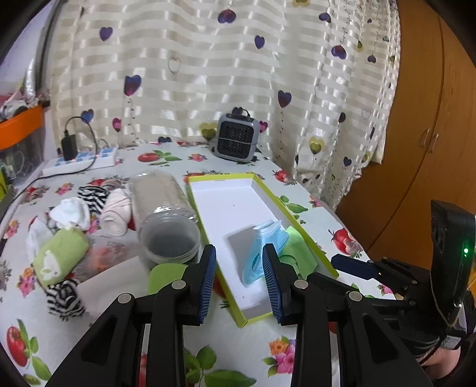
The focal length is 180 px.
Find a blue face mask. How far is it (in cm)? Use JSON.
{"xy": [270, 231], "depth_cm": 20.6}
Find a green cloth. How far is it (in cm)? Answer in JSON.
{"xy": [296, 254], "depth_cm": 26.0}
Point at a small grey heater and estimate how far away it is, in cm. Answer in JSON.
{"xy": [235, 141], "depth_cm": 49.2}
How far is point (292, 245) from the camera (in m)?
0.268
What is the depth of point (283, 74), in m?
0.513
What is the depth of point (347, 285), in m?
0.126
